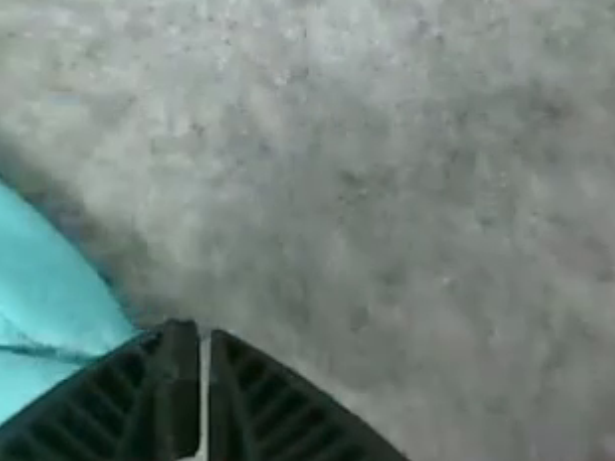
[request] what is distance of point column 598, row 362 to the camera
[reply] 15.3 cm from the camera.
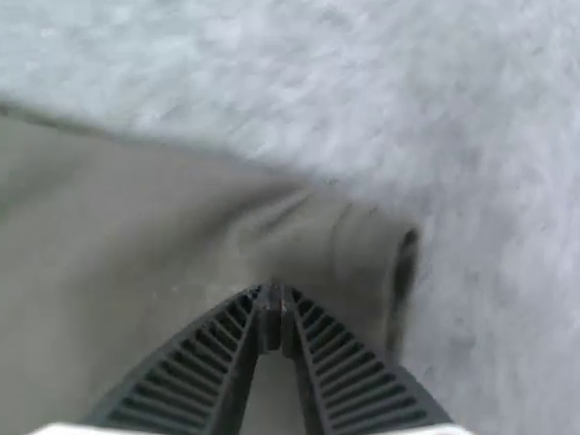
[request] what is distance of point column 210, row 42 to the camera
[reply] 16.3 cm from the camera.
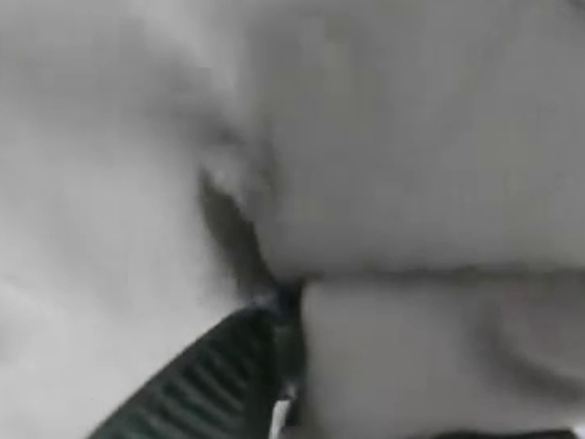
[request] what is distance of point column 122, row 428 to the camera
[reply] 9.6 cm from the camera.
